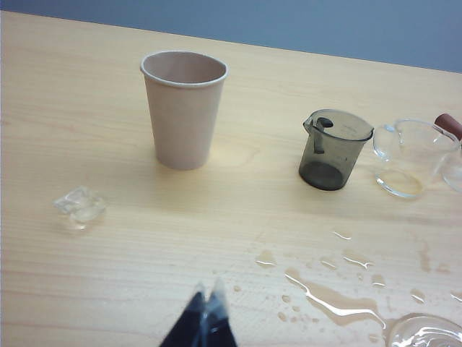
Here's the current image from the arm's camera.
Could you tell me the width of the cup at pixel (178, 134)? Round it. 6cm
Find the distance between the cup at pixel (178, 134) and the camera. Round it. 29cm
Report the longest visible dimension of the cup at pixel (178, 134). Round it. 11cm
